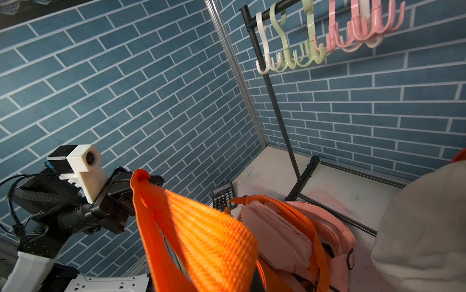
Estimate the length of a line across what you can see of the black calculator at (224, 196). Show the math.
True span ≈ 11.4 cm
Edge pixels: (213, 200), (234, 193)
Apparent span = √((234 - 213)² + (200 - 193)²) = 22 px
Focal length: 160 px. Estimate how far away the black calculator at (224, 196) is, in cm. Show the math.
Depth = focal length × true span / apparent span = 160 × 11.4 / 22 = 82.9 cm
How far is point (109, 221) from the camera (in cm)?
27.1
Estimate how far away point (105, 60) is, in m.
0.552
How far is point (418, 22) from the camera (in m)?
0.347
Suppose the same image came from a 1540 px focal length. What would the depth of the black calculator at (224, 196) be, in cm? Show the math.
Depth = focal length × true span / apparent span = 1540 × 11.4 / 22 = 798.0 cm
